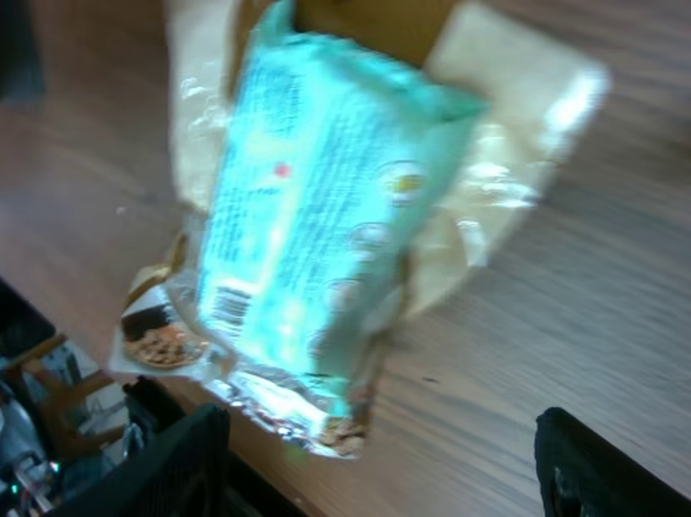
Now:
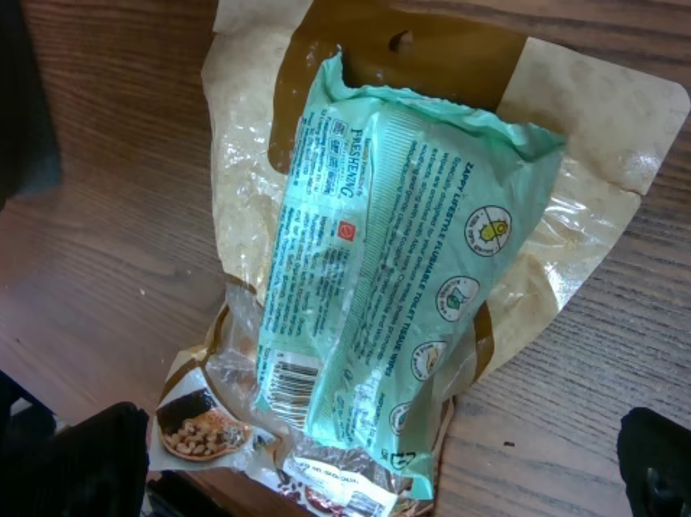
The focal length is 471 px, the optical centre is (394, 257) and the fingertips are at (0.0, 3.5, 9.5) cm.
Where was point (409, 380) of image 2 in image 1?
[325, 311]
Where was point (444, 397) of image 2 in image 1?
[368, 331]
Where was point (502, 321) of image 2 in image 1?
[423, 268]
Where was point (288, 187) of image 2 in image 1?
[233, 123]
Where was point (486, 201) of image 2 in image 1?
[402, 156]
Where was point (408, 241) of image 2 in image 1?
[331, 186]
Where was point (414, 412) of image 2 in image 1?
[330, 339]
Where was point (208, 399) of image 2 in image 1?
[170, 314]
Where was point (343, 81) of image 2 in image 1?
[289, 25]
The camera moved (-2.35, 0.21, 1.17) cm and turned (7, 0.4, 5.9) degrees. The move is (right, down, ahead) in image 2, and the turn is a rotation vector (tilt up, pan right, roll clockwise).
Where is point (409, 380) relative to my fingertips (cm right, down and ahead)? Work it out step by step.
In image 1: (325, 311)
Lens distortion: small
With the camera's turn undone = (325, 311) rotated by (-7, -0.4, -5.9) degrees = (329, 378)
Disparity in x = 329 − 409 = -80 px
Pixels from centre = 329 − 394 = -65 px
Depth = (focal length × move right − pixels from centre × move ahead) / disparity = (471 × (-2.35) − (-65) × 1.17) / (-80) = (-1106.85 − (-76.05)) / (-80) = -1030.8 / (-80) = 12.9 cm
Right of the camera = (x − centre x) × depth / focal length = (409 − 394) × 12.9 / 471 = 0.4 cm
Down from the camera = (y − centre y) × depth / focal length = (380 − 257) × 12.9 / 471 = 3.4 cm
From the fingertips = (right, down, depth) − fingertips = (0.4, 3.4, 12.9) − (0.0, 3.5, 9.5) = (0.4, -0.1, 3.4) cm
Would closing now pinch that exact spot? no
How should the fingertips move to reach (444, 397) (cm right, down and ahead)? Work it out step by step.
In image 1: (368, 331)
Lens distortion: small
With the camera's turn undone = (368, 331) rotated by (-7, -0.4, -5.9) degrees = (375, 394)
Disparity in x = 375 − 444 = -69 px
Pixels from centre = 375 − 394 = -19 px
Depth = (focal length × move right − pixels from centre × move ahead) / disparity = (471 × (-2.35) − (-19) × 1.17) / (-69) = (-1106.85 − (-22.23)) / (-69) = -1084.62 / (-69) = 15.7 cm
Right of the camera = (x − centre x) × depth / focal length = (444 − 394) × 15.7 / 471 = 1.7 cm
Down from the camera = (y − centre y) × depth / focal length = (397 − 257) × 15.7 / 471 = 4.7 cm
From the fingertips = (right, down, depth) − fingertips = (1.7, 4.7, 15.7) − (0.0, 3.5, 9.5) = (1.7, 1.2, 6.2) cm
Would closing now pinch that exact spot? no
